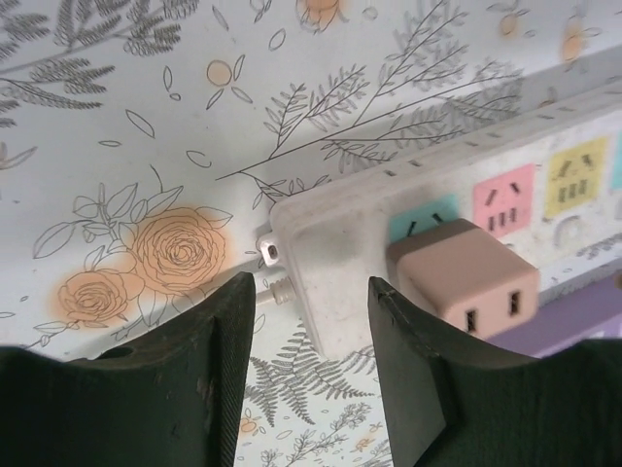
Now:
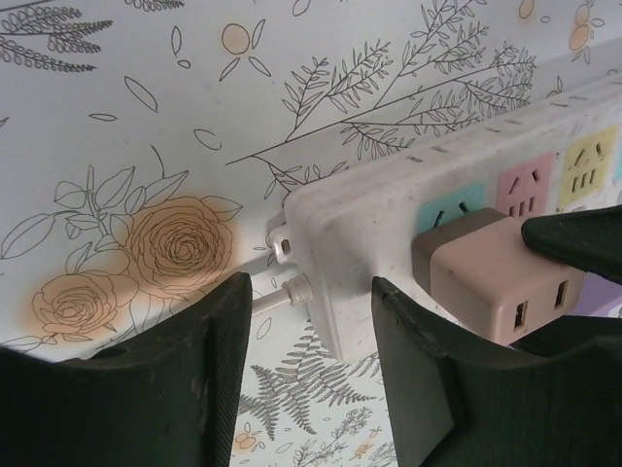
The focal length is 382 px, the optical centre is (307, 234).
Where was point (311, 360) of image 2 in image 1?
[305, 355]
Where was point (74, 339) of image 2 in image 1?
[93, 325]
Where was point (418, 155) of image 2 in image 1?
[394, 169]
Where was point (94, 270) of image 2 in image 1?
[107, 269]
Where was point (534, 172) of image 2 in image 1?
[513, 184]
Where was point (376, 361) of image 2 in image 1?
[372, 359]
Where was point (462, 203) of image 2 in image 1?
[435, 214]
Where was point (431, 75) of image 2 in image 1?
[410, 93]
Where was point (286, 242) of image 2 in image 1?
[273, 247]
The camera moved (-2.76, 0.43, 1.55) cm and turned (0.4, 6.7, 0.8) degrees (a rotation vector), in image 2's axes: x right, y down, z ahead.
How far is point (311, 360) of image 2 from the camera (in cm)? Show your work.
Same point in image 1: (305, 355)
Lens distortion: small
Without the rotation = (305, 355) rotated by (-0.4, -6.7, -0.8) degrees = (262, 359)
Disparity in x = 262 - 311 = -49 px
Pixels from centre = 262 - 307 = -45 px
Depth = (focal length * move right - pixels from centre * move ahead) / disparity = (382 * (-2.76) - (-45) * 1.55) / (-49) = (-1054.32 - (-69.75)) / (-49) = -984.57 / (-49) = 20.1 cm
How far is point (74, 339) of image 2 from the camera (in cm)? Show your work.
Same point in image 1: (93, 325)
Lens distortion: small
Without the rotation = (93, 325) rotated by (-0.4, -6.7, -0.8) degrees = (31, 339)
Disparity in x = 31 - 74 = -43 px
Pixels from centre = 31 - 307 = -276 px
Depth = (focal length * move right - pixels from centre * move ahead) / disparity = (382 * (-2.76) - (-276) * 1.55) / (-43) = (-1054.32 - (-427.8)) / (-43) = -626.52 / (-43) = 14.6 cm
